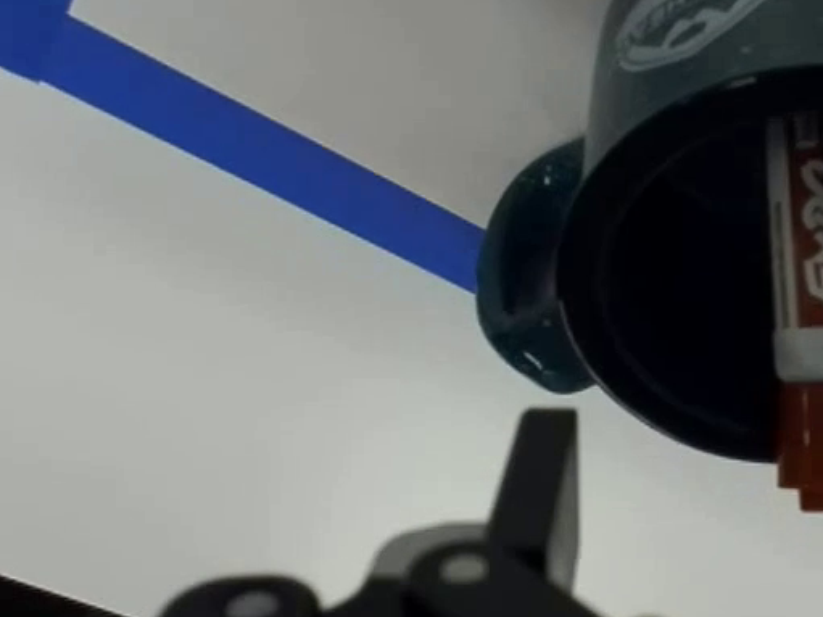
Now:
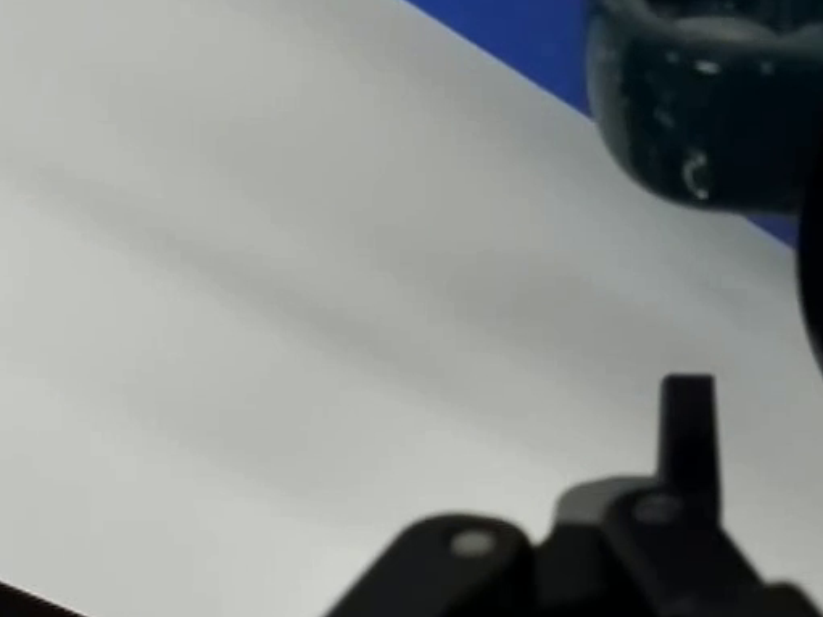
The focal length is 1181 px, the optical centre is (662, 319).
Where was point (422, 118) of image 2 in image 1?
[325, 277]
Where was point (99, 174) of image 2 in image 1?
[99, 319]
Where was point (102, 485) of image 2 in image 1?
[110, 517]
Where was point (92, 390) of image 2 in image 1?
[100, 454]
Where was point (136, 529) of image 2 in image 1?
[136, 545]
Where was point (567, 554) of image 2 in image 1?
on the gripper
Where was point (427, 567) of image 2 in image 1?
on the gripper
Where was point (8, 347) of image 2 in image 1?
[37, 429]
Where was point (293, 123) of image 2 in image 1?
[235, 283]
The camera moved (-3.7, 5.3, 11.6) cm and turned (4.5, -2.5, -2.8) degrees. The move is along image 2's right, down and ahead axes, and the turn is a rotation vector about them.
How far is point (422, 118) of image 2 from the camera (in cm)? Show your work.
Same point in image 1: (325, 277)
Lens distortion: small
Corrected for the turn = (325, 277) rotated by (-4.5, 2.5, 2.8) degrees = (380, 355)
Shift in y = 355 - 118 = 237 px
Pixels from centre = 355 - 319 = 36 px
Depth = (focal length * move down - pixels from centre * move ahead) / shift = (1181 * 5.3 - 36 * 11.6) / 237 = (6259.3 - 417.6) / 237 = 5841.7 / 237 = 24.6 cm
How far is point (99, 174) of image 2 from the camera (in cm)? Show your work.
Same point in image 1: (99, 319)
Lens distortion: small
Corrected for the turn = (99, 319) rotated by (-4.5, 2.5, 2.8) degrees = (158, 385)
Shift in y = 385 - 174 = 211 px
Pixels from centre = 385 - 319 = 66 px
Depth = (focal length * move down - pixels from centre * move ahead) / shift = (1181 * 5.3 - 66 * 11.6) / 211 = (6259.3 - 765.6) / 211 = 5493.7 / 211 = 26.0 cm
